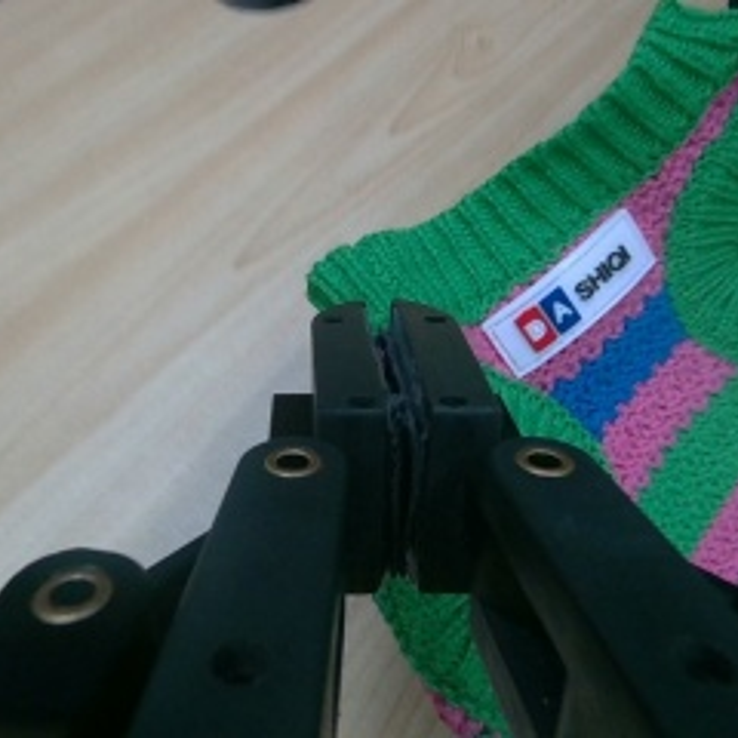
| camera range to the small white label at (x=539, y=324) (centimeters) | 13.7 |
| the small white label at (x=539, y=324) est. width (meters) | 0.014 |
